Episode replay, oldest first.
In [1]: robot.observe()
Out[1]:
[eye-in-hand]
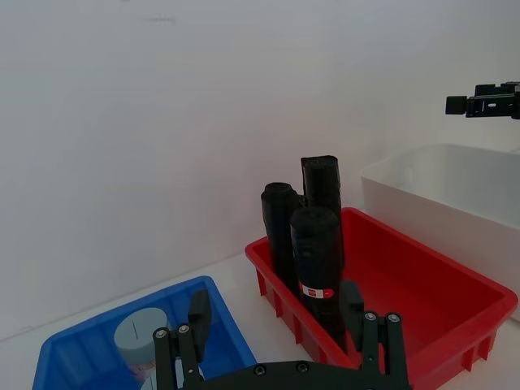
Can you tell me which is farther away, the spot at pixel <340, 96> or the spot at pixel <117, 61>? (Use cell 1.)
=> the spot at pixel <340, 96>
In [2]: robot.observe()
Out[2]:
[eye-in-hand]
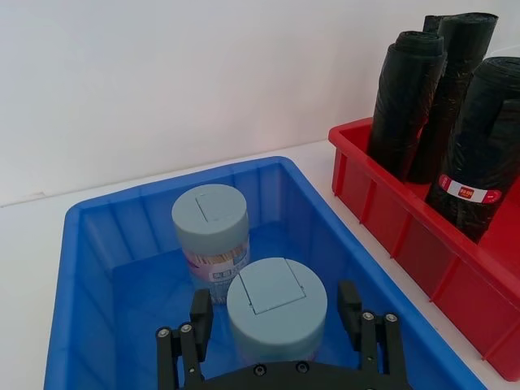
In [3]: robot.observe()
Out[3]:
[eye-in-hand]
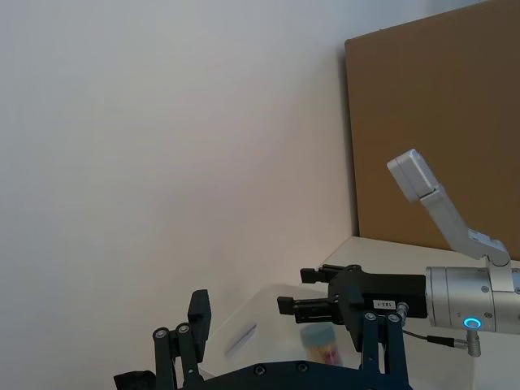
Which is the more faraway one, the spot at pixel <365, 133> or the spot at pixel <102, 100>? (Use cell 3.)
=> the spot at pixel <365, 133>
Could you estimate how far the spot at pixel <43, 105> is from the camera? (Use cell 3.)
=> 33.7 cm
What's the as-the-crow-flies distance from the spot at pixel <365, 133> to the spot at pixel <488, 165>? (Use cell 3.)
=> 28.0 cm
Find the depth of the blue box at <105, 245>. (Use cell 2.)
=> 24.2 cm
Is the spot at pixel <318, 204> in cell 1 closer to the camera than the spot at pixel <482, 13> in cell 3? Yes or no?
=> yes
